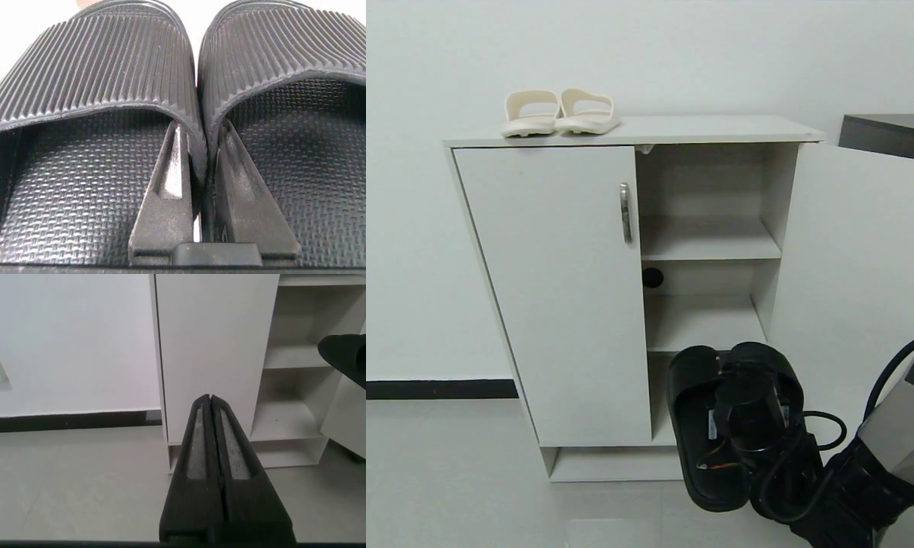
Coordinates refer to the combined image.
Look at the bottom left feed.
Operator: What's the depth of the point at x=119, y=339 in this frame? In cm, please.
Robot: The camera is 72.2 cm from the point at x=119, y=339.
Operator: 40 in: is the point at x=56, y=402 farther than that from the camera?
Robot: No
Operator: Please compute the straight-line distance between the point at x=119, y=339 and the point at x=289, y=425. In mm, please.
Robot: Somewhere around 550 mm.
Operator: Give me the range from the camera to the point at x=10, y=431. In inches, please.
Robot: It's roughly 33.9 in from the lens.
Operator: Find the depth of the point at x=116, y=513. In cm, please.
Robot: Looks like 64.2 cm.
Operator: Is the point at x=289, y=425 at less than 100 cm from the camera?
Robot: Yes
